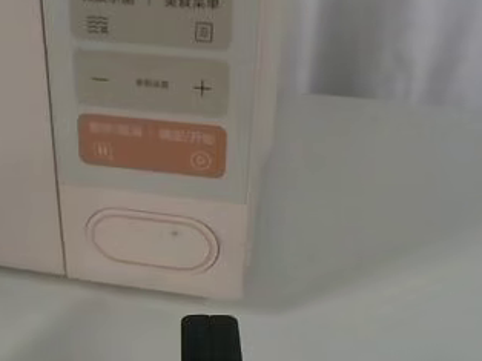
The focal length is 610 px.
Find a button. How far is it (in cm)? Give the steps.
Location: (129, 237)
Edges: (88, 231), (219, 249)
Size in pixels = sqrt((219 - 88)**2 + (249 - 231)**2) = 132 px
True size ~ 5.7 cm
Depth = focal length * true size / size in pixels = 610 * 5.7 / 132 = 26.3 cm
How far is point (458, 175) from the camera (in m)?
0.39
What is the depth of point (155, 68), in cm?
22.2
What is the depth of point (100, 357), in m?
0.26
